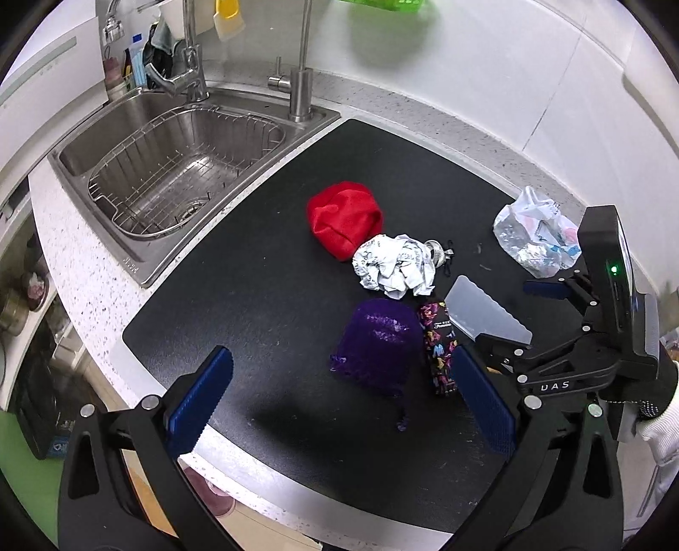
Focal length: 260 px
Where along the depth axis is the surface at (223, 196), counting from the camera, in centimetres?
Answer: roughly 25.9 cm
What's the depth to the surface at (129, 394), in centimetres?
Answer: roughly 14.8 cm
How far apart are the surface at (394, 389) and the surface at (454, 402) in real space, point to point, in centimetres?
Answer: roughly 5.9 cm
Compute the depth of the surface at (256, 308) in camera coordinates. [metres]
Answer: roughly 0.205 m
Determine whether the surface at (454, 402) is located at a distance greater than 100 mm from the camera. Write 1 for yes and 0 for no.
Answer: 1
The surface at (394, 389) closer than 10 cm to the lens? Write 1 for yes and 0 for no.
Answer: 0
